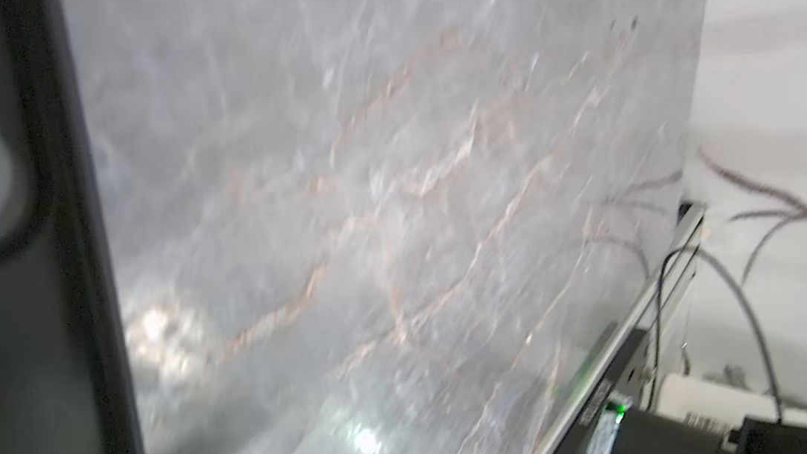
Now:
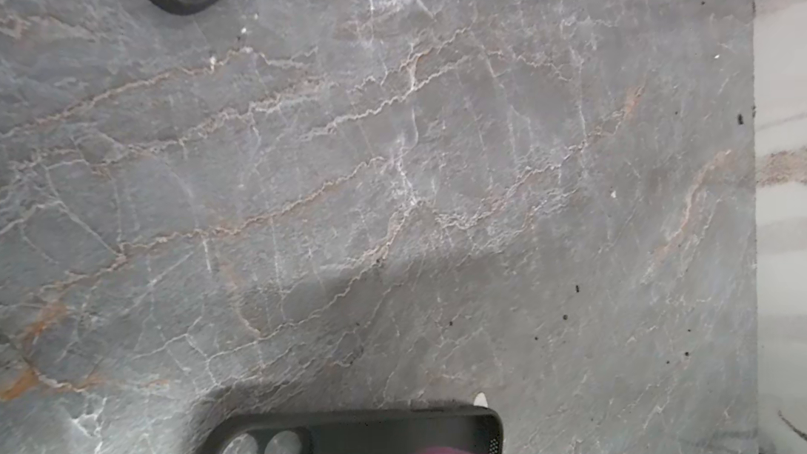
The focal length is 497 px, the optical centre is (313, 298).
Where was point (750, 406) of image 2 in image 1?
[682, 129]
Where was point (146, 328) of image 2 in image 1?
out of view
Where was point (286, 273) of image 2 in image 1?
out of view
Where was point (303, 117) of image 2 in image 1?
out of view
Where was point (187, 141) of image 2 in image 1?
out of view
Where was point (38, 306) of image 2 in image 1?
out of view
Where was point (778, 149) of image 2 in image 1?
out of view
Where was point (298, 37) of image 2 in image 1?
out of view
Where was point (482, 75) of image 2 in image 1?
out of view
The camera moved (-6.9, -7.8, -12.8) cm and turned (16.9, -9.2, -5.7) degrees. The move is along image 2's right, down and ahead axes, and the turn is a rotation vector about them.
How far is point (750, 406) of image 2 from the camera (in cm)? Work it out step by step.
Same point in image 1: (682, 129)
Lens distortion: small, but non-square pixels can throw off triangulation
Depth by eye ≈ 47.3 cm
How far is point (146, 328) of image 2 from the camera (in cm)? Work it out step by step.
Same point in image 1: out of view, so can't triangulate
Depth by eye ≈ 14.6 cm
